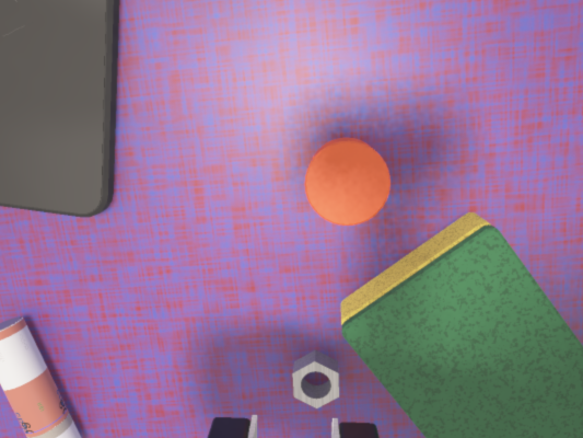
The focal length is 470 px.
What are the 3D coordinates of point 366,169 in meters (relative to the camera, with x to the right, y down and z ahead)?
(0.026, -0.017, 0.164)

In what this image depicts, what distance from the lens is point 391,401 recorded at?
0.686 ft

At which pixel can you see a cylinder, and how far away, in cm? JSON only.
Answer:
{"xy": [347, 182], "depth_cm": 16.6}

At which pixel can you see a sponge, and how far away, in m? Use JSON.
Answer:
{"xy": [486, 361], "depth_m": 0.171}

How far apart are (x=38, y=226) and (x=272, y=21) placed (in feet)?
0.428

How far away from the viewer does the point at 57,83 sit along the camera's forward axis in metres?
0.182

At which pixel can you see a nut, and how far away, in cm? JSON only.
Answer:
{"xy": [312, 390], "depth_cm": 20.6}

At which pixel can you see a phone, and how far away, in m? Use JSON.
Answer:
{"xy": [34, 82], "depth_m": 0.183}

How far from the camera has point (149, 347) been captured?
0.213 m

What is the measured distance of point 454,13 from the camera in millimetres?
172

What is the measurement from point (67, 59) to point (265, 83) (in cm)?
7.5

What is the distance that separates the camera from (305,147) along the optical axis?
18.7 centimetres

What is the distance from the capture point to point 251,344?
209 millimetres

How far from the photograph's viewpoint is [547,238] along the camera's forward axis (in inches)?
7.38

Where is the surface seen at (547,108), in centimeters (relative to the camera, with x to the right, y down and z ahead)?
(9.7, -4.2, 17.7)

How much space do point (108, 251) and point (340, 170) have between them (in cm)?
10.8

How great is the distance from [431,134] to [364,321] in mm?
76

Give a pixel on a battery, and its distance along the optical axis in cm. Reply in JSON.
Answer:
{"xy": [31, 390], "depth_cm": 20.4}

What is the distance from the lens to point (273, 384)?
21.2cm
